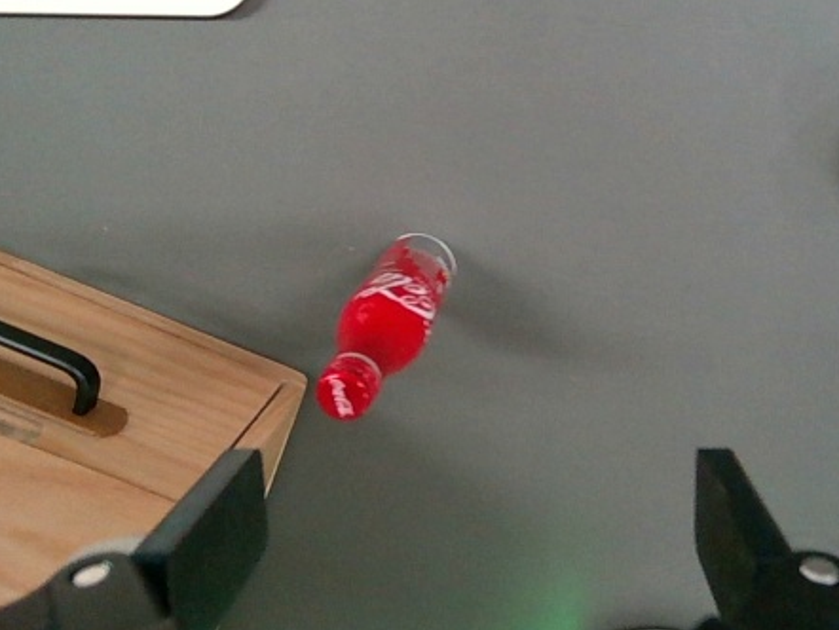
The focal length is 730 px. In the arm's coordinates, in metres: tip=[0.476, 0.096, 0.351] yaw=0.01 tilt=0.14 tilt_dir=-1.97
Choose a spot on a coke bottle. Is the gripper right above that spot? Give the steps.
Coke bottle: at (388, 315)
Going straight down, the gripper lands at: (533, 155)
Offset right in the picture ≈ -0.081 m
Offset up in the picture ≈ -0.071 m
Picture right, in the arm's axes = (cos(yaw), sin(yaw)) = (cos(0.01), sin(0.01)) = (1.000, 0.010)
Picture up, in the arm's axes = (-sin(yaw), cos(yaw)) = (-0.010, 1.000)
Move = offset right × picture right + offset up × picture up = -0.081 × (1.000, 0.010) + (-0.071) × (-0.010, 1.000) = (-0.080, -0.072) m
Target = tip + move = (0.476, 0.096) + (-0.080, -0.072) = (0.396, 0.024) m
Distance to move = √((-0.080)² + (-0.072)²) = 0.108 m
Lined up (within 0.02 m)? 0.108 ≥ 0.02, so no
